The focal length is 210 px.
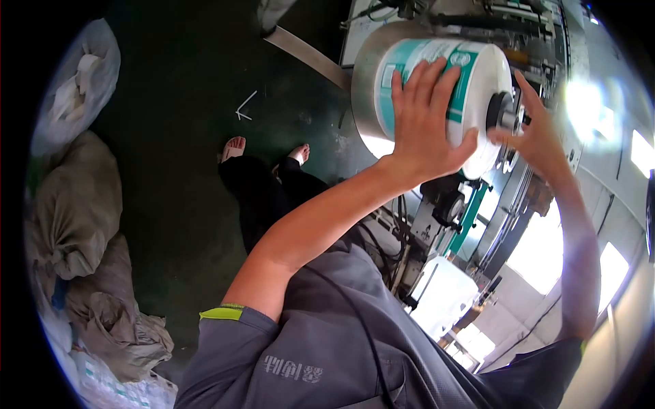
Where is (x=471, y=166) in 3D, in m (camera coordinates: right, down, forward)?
(0.205, -0.079, 0.286)

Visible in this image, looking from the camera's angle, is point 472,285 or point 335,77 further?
point 472,285

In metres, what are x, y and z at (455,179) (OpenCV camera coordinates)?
(0.502, -0.160, 0.843)

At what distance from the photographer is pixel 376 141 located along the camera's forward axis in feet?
1.25

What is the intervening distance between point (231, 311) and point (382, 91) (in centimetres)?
38.4

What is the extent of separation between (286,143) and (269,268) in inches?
43.04

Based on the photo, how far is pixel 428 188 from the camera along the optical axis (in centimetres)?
87.4

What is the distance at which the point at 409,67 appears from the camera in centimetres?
24.7

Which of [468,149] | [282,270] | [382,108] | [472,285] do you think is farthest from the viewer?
[472,285]

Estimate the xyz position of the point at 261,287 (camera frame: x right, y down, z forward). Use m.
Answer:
(-0.105, 0.091, 0.239)

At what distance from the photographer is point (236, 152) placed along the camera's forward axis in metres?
1.03

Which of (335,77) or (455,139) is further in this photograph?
(335,77)

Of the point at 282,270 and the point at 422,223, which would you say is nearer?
the point at 282,270

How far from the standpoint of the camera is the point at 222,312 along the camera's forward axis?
0.19m

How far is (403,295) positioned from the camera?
47.51 inches

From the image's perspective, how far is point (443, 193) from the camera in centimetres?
80.6

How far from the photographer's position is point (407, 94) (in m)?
0.24

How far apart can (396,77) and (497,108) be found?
15.5 centimetres

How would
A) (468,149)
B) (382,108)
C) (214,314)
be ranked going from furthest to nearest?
(382,108) > (468,149) > (214,314)

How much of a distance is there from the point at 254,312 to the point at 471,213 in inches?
41.26

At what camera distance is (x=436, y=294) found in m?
1.08

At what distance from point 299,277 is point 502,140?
38.7 centimetres

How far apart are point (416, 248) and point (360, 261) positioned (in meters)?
0.78
